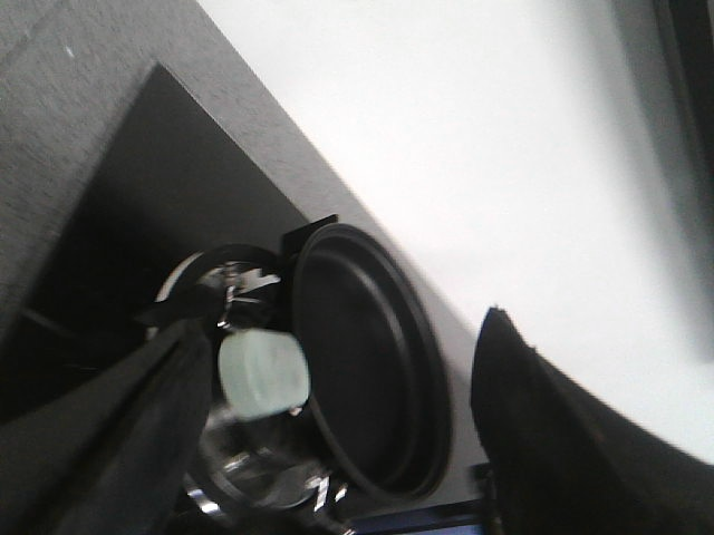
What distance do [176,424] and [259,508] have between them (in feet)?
0.802

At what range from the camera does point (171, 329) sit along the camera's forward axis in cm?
10.0

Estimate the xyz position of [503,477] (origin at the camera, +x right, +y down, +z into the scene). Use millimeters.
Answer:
(25, 41, 97)

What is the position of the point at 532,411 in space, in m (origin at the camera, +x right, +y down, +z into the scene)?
(0.028, 0.027, 0.088)

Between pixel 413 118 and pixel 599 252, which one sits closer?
pixel 413 118

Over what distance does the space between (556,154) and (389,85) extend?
0.576 feet

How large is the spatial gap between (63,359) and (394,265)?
21.1 cm

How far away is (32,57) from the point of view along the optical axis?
0.294m

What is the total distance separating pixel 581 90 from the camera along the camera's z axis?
18.63 inches

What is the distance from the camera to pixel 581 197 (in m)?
0.565

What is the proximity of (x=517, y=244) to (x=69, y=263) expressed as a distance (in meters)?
0.472

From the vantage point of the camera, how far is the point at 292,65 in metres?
0.471

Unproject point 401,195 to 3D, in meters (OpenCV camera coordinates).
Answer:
(0.045, -0.051, 0.572)

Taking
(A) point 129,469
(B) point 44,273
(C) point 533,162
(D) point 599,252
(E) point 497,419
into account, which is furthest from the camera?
(D) point 599,252

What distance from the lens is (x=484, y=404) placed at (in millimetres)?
105

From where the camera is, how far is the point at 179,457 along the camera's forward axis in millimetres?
94

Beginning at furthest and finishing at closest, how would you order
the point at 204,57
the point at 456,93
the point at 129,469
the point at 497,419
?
the point at 456,93
the point at 204,57
the point at 497,419
the point at 129,469

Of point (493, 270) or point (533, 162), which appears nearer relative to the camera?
point (533, 162)

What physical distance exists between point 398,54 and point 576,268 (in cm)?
34.6

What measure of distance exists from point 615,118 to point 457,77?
0.491 feet

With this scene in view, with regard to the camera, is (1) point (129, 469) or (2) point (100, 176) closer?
(1) point (129, 469)

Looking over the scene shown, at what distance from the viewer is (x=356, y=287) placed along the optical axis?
371 mm

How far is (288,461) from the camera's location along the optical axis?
1.017 ft
